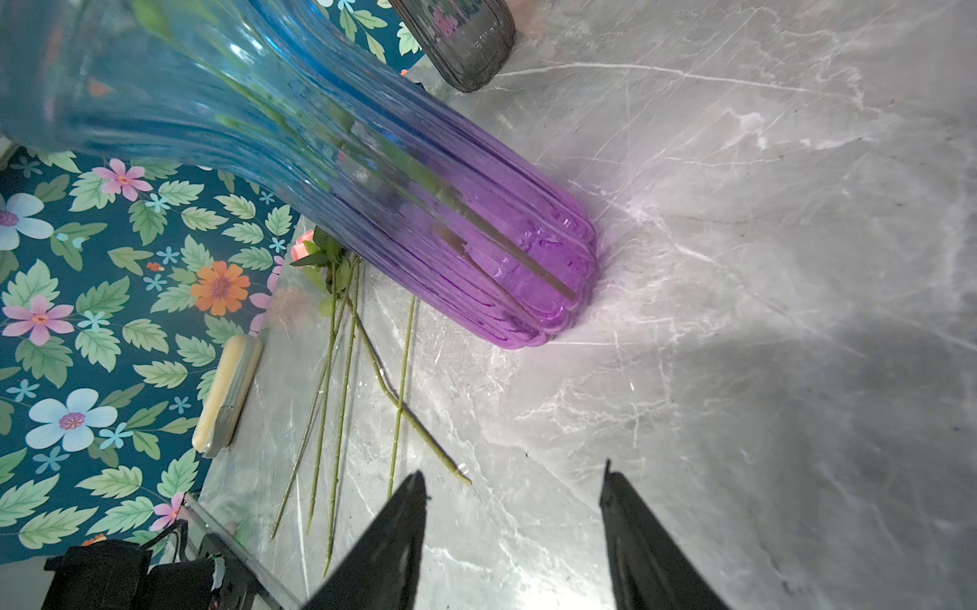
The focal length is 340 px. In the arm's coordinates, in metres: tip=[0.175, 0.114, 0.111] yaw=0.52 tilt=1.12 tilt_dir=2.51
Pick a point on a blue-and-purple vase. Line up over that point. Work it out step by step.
Blue-and-purple vase: pixel (477, 237)
Where the gripper would land: (647, 491)
Error right in the image ≈ -0.024 m
Error up in the image ≈ 0.098 m
Image right, in the arm's axes = (cos(yaw), sin(yaw)) = (cos(0.52), sin(0.52)) = (0.868, 0.497)
Image up, in the arm's axes = (-sin(yaw), cos(yaw)) = (-0.497, 0.868)
Move = error right · image right + error up · image up = -0.024 · (0.868, 0.497) + 0.098 · (-0.497, 0.868) = (-0.070, 0.073) m
Target = tip + move = (0.175, 0.114) + (-0.070, 0.073) = (0.105, 0.187) m
Distance to move = √((-0.070)² + 0.073²) = 0.101 m
Lined up already (within 0.02 m)? 0.101 ≥ 0.02, so no
